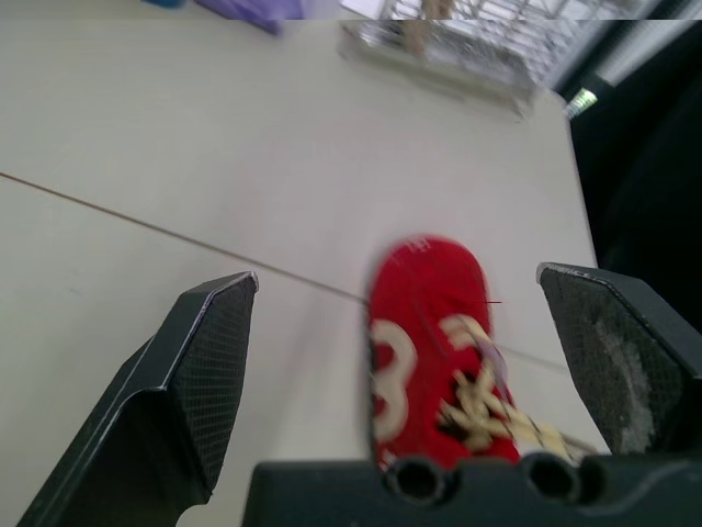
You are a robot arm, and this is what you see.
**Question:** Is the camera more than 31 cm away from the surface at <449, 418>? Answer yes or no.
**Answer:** No.

